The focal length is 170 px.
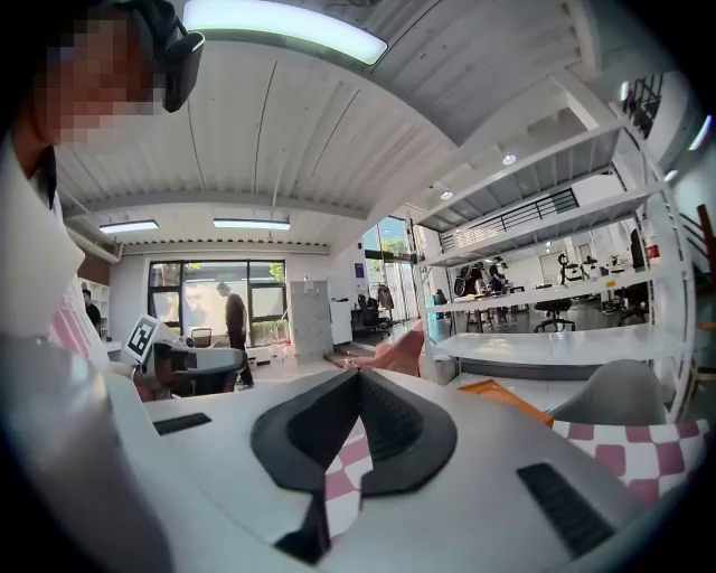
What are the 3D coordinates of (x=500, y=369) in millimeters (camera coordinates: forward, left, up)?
(1366, -1487, -895)

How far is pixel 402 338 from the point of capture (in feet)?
4.73

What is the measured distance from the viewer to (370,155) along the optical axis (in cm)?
184.0

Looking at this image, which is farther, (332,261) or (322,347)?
(332,261)

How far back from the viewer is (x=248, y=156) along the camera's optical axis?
1486mm

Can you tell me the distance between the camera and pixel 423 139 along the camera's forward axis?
159.9cm

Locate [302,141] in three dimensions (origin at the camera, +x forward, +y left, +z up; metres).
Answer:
(1.488, 0.643, 1.609)

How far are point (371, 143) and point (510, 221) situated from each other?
21.437 ft

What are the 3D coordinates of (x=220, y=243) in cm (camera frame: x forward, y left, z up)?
(336.0, 339.8, 102.8)

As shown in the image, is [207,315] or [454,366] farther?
[207,315]

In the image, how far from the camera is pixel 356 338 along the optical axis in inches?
176.67

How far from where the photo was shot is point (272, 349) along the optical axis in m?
3.66

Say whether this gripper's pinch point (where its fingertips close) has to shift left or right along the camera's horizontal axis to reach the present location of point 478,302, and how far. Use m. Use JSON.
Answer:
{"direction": "right", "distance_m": 0.892}

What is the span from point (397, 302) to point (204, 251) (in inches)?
240.24

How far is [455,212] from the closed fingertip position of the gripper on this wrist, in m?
1.76

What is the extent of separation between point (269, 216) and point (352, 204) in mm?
1622

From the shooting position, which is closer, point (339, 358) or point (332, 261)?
point (339, 358)

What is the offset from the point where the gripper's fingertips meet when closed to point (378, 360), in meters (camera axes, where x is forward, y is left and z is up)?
(1.419, -0.183, -0.669)

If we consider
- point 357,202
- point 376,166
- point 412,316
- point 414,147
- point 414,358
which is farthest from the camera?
point 412,316

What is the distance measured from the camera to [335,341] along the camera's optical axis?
4.15 meters

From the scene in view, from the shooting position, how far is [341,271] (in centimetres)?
496.2

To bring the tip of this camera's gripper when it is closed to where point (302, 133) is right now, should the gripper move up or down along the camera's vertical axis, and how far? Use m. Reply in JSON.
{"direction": "up", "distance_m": 1.680}

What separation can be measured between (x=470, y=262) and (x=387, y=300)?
3.90 metres

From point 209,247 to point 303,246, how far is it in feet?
7.91

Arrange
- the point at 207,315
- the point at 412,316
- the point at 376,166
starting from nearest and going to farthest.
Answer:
the point at 376,166, the point at 207,315, the point at 412,316

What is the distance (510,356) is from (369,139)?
2.49 metres

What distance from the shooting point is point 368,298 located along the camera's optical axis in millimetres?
5222
